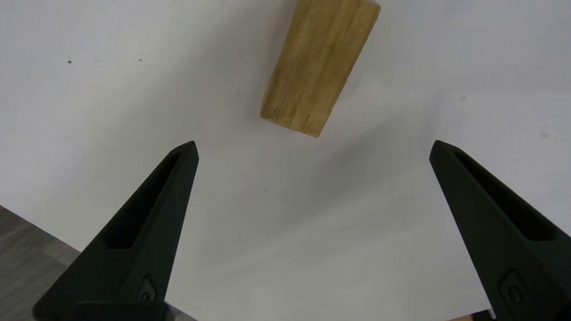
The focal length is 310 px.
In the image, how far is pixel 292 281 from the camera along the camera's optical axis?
0.868 ft

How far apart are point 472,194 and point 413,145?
0.087 metres

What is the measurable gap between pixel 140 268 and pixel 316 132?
0.094m

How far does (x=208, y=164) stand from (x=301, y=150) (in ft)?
0.199

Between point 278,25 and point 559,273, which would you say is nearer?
point 559,273

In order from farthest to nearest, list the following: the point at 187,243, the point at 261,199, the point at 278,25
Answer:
1. the point at 187,243
2. the point at 261,199
3. the point at 278,25

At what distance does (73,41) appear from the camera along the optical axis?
0.161 meters

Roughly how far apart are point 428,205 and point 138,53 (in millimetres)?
197

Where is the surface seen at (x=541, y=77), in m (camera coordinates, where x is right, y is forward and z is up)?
(0.130, 0.151, 0.042)

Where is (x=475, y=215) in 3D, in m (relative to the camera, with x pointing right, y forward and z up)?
(0.060, 0.094, -0.017)

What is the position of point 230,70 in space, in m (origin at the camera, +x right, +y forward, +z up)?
(-0.029, 0.164, 0.047)

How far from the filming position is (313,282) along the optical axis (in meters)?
0.263

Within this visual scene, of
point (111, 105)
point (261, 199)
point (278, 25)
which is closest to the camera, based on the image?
point (278, 25)

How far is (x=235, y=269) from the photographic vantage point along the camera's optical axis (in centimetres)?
26.0

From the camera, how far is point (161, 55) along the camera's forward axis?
162mm

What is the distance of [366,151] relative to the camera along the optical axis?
0.185 m

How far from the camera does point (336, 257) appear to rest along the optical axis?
9.55 inches

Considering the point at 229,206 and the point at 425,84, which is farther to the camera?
the point at 229,206

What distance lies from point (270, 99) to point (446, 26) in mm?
89

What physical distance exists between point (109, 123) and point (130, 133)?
1.3 centimetres

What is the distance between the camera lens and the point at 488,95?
0.159m

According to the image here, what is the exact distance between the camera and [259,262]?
9.95 inches

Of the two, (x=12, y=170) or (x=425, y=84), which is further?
(x=12, y=170)
